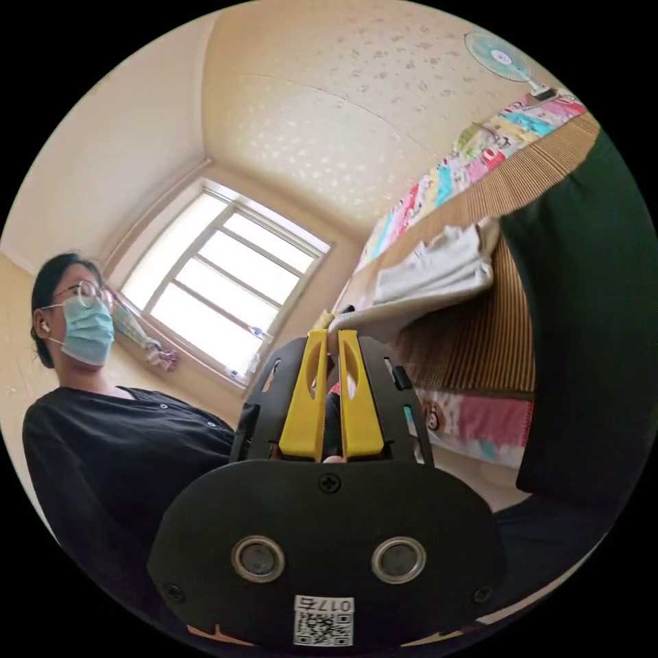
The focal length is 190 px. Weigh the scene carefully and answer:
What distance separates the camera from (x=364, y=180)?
129.7 centimetres

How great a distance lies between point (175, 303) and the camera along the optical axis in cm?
167.0

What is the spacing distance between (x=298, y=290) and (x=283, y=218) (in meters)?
0.835

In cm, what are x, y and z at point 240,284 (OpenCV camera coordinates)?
(-91.3, -54.5, 184.1)

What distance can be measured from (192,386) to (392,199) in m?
2.565

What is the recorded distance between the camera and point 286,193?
177.5 cm

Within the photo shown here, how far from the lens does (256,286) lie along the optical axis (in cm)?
189.1

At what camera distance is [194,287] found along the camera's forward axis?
174.1 centimetres

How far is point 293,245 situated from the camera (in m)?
2.000

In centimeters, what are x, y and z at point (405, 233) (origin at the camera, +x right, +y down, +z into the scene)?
(41.5, -54.7, 88.7)

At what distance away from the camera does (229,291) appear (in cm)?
182.5

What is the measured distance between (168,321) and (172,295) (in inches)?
11.37

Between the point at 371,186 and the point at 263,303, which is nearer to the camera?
the point at 371,186

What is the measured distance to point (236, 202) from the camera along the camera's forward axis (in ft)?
6.035

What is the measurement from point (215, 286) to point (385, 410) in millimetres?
2178

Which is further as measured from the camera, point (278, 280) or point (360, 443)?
point (278, 280)

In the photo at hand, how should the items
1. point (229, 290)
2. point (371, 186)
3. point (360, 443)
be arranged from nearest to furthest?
point (360, 443)
point (371, 186)
point (229, 290)

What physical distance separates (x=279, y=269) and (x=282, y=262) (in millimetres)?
83

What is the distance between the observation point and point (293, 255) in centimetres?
200.4

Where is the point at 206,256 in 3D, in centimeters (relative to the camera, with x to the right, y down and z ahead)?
(-135.7, -90.0, 179.4)

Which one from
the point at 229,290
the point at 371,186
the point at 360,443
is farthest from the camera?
the point at 229,290

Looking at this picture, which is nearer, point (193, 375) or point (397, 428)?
point (397, 428)

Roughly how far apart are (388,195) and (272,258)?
1.321 m
